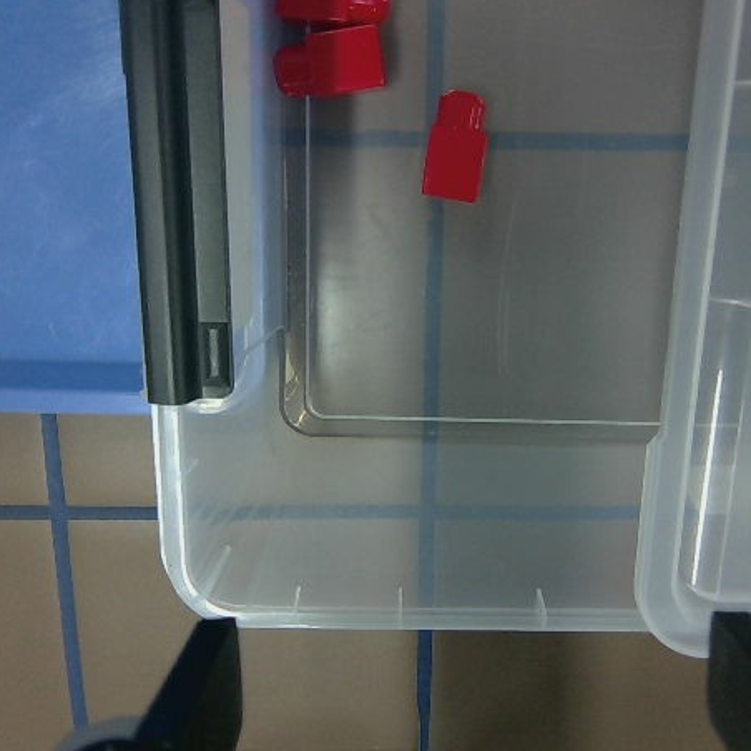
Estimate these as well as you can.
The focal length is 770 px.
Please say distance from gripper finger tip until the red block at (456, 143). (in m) I'd put it at 0.305 m.
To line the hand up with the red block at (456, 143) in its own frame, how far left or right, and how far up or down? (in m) Move 0.010 m right and 0.141 m up.
